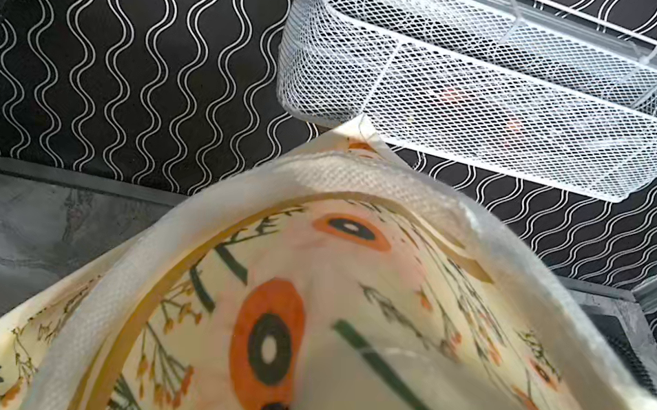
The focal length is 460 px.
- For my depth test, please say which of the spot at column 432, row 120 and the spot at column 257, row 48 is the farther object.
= spot at column 257, row 48
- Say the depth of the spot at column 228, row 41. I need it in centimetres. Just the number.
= 50
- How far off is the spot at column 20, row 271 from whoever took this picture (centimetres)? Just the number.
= 53
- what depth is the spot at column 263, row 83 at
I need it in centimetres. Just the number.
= 55
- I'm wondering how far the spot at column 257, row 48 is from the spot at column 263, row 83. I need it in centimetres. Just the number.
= 5
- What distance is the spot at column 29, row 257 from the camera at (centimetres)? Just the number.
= 54
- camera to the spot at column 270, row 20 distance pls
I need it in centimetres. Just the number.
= 48
